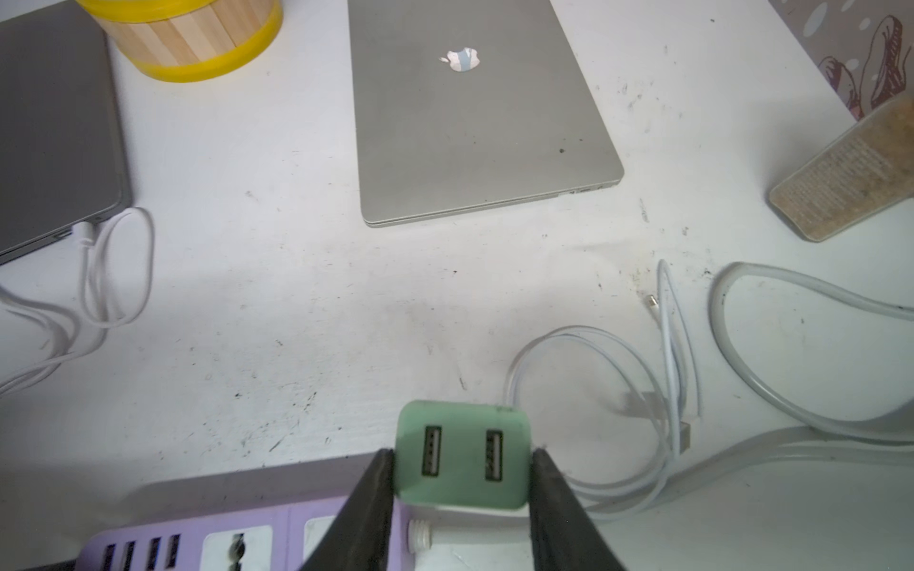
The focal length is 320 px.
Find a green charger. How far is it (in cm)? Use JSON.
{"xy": [461, 455], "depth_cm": 9.2}
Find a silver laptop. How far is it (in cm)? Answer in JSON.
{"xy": [490, 135], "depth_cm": 28.0}
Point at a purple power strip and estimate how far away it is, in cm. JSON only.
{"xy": [163, 546], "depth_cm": 15.9}
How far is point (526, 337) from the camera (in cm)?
22.6
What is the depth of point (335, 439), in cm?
20.4
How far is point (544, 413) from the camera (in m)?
0.21
